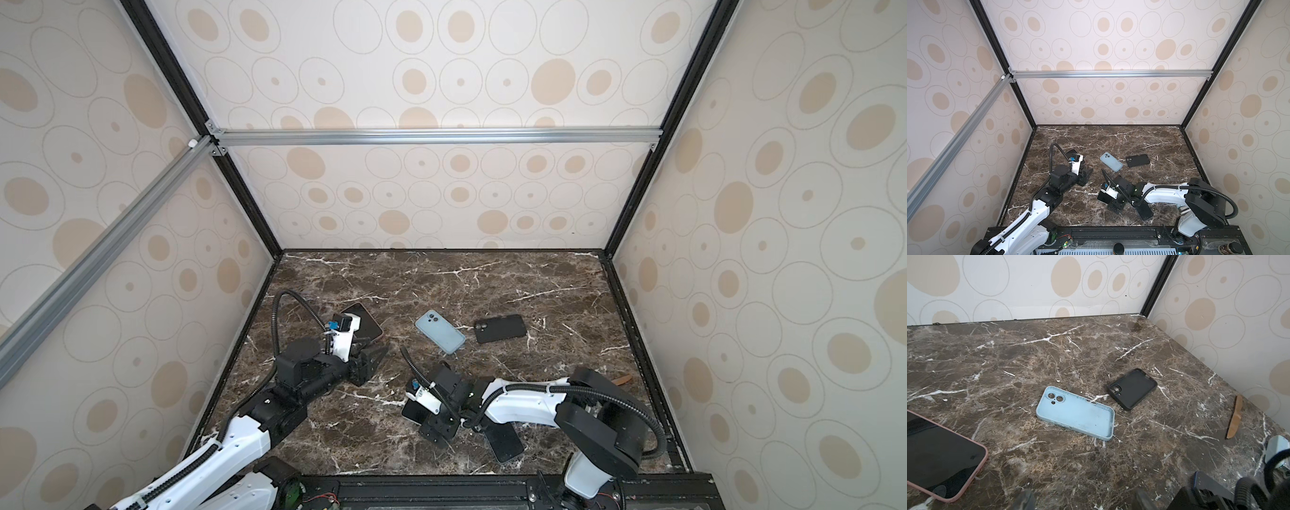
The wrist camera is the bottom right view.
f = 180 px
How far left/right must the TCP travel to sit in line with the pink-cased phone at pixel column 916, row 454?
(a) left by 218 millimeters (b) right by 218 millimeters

a

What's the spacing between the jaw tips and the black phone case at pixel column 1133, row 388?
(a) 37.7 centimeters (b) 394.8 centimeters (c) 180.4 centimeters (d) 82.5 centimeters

a

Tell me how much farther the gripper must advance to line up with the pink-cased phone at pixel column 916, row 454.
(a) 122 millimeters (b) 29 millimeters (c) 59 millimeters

a

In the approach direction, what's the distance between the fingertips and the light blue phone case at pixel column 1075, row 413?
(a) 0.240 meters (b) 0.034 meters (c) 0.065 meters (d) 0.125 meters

a

